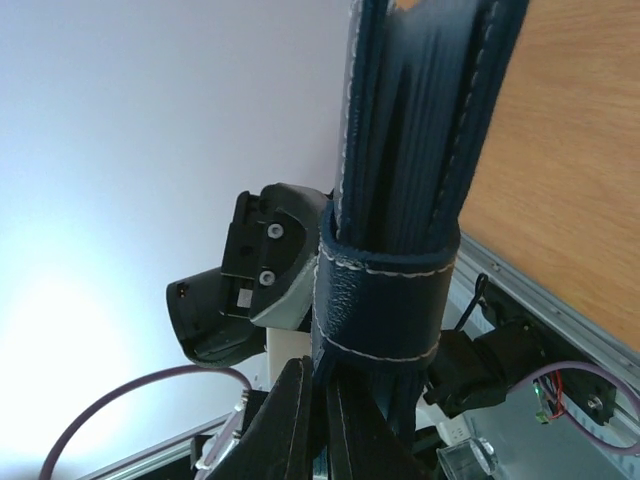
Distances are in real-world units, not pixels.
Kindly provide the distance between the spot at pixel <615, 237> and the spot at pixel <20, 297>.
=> roughly 0.746 m
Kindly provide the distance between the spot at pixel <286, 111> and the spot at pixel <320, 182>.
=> roughly 0.125 m
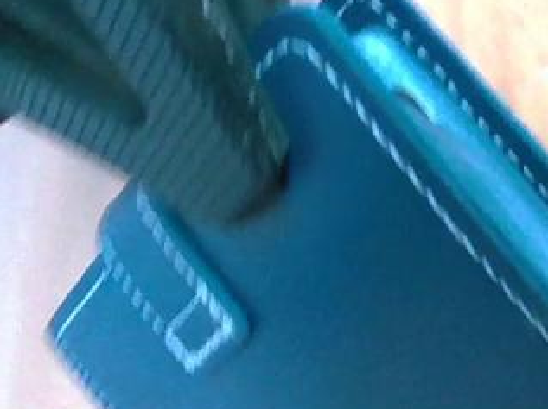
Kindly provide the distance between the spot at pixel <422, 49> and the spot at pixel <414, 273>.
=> roughly 0.028 m
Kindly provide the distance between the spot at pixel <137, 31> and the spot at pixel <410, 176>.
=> roughly 0.032 m
